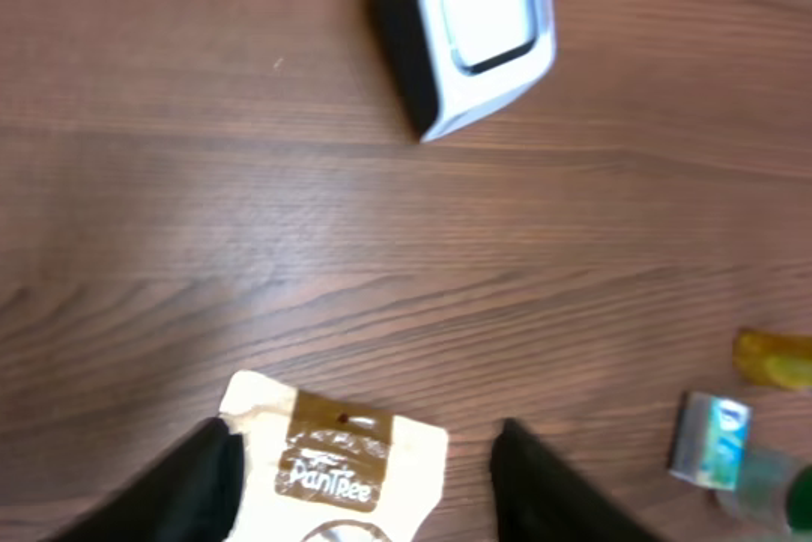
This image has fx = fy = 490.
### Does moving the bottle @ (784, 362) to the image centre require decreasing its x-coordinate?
yes

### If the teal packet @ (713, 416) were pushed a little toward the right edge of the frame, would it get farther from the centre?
yes

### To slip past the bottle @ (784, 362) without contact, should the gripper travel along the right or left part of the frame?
left

